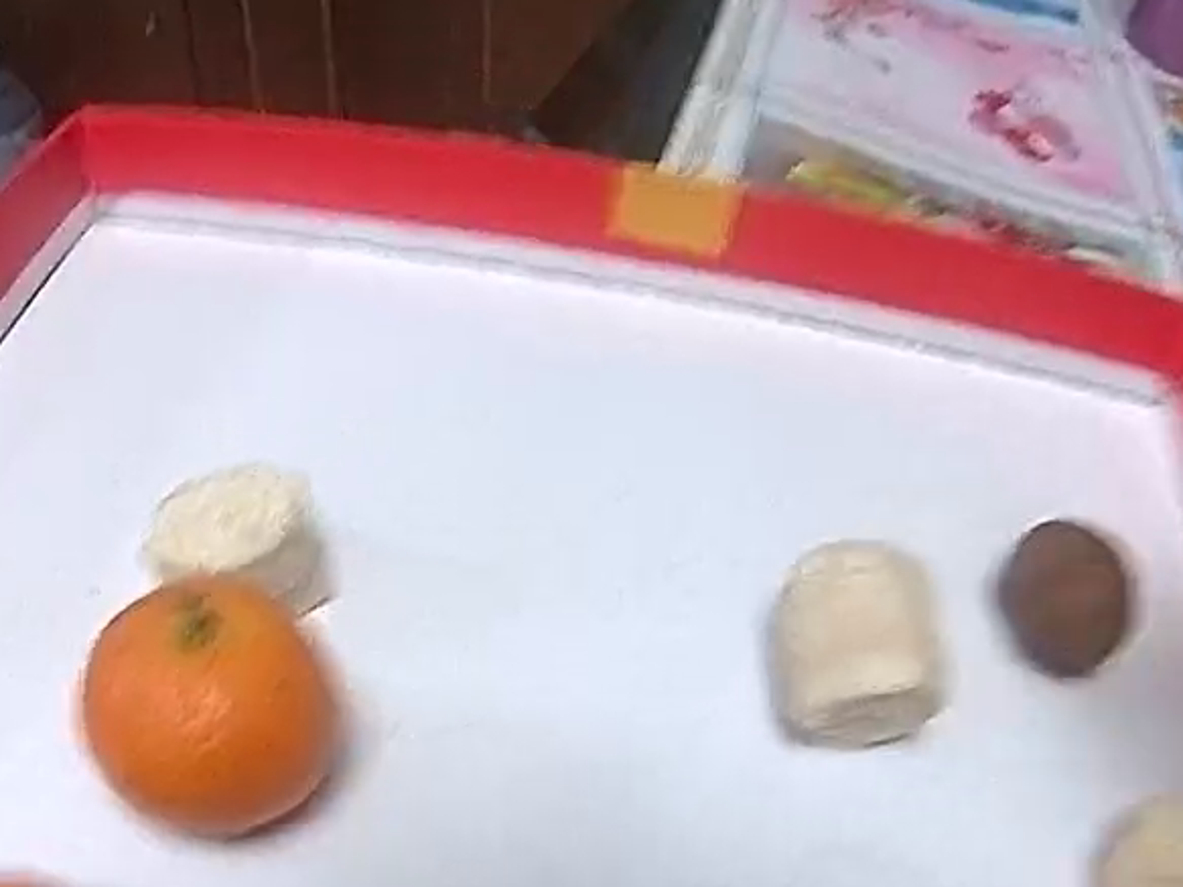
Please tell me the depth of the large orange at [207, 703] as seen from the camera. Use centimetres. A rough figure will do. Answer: 16
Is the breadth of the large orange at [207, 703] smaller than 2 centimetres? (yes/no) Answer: No
